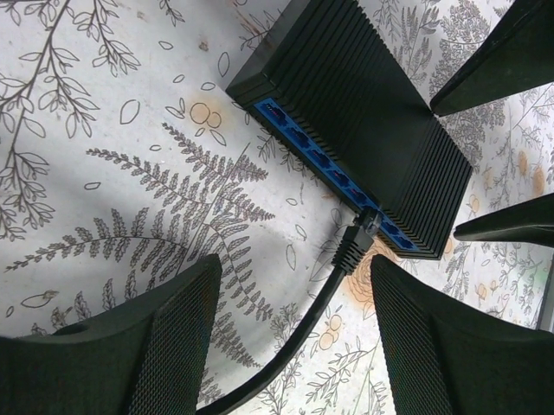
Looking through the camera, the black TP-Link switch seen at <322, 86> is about 15.5 cm away.
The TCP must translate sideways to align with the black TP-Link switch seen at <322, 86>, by 1.1 cm to the right.
